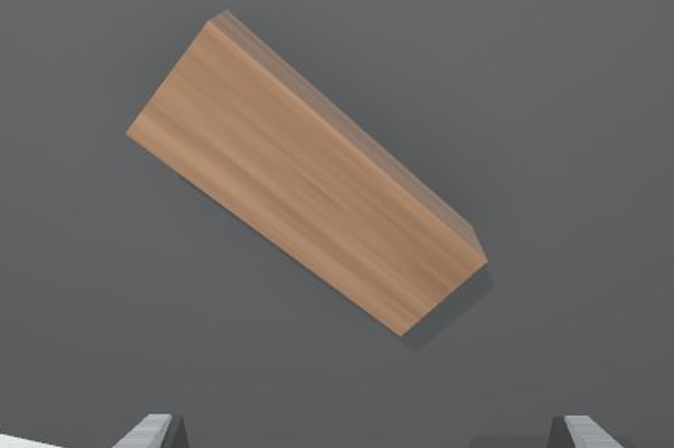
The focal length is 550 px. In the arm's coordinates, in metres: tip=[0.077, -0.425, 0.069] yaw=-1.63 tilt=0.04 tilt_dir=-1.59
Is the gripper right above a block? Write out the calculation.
Block: pixel (306, 176)
Spot straight below the gripper: (354, 201)
Gap right in the picture ≈ -0.016 m
Gap up in the picture ≈ 0.009 m
Picture right, in the arm's axes = (cos(yaw), sin(yaw)) = (cos(-1.63), sin(-1.63)) = (-0.059, -0.998)
Picture up, in the arm's axes = (-sin(yaw), cos(yaw)) = (0.998, -0.059)
Move = gap right × picture right + gap up × picture up = -0.016 × (-0.059, -0.998) + 0.009 × (0.998, -0.059) = (0.010, 0.015) m
Goal = tip + move = (0.077, -0.425) + (0.010, 0.015) = (0.087, -0.410) m
Distance to move = √(0.010² + 0.015²) = 0.018 m
Lined up (within 0.02 m)? 0.018 < 0.02, so yes
